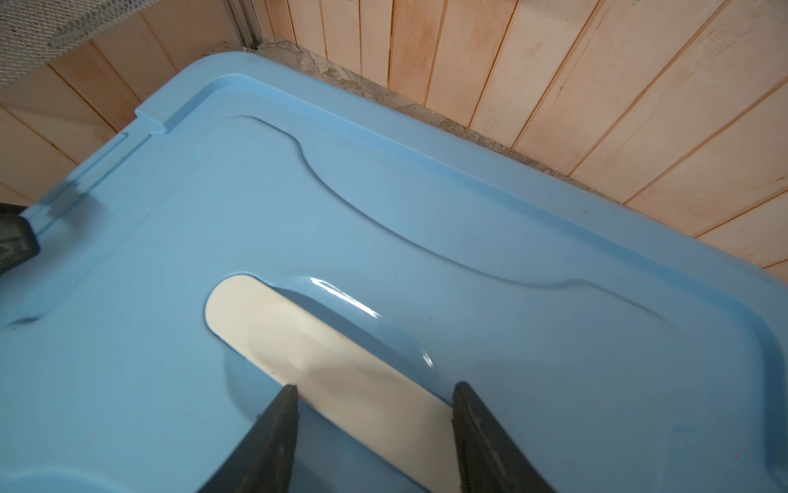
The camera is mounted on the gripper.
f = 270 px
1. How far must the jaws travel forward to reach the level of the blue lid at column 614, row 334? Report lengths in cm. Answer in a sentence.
Along where the gripper points, the separation between its tips and the blue lid at column 614, row 334 is 1.5 centimetres.
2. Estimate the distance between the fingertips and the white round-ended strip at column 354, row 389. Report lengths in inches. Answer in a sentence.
The Euclidean distance from the gripper fingertips to the white round-ended strip at column 354, row 389 is 0.3 inches.
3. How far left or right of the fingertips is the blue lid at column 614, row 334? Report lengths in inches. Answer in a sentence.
To be in line with the blue lid at column 614, row 334, the fingertips should slide 3.6 inches right.
